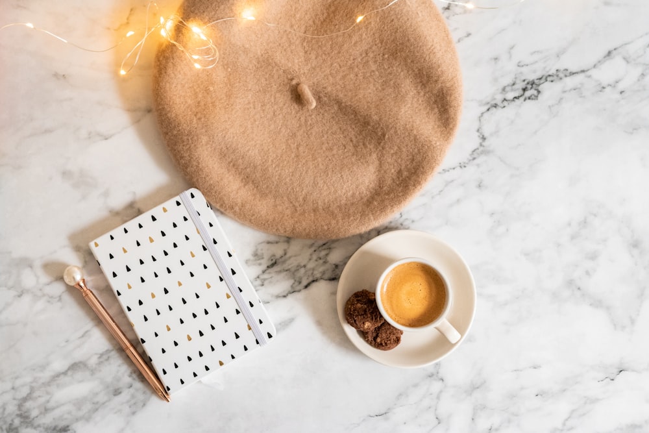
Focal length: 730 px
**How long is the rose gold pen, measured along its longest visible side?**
14.3 centimeters.

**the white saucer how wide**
11.8 centimeters.

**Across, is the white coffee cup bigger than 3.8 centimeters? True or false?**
True.

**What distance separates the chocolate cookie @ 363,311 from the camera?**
60.0 centimeters.

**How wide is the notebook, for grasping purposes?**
10.3 centimeters.

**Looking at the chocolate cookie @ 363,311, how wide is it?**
3.3 centimeters.

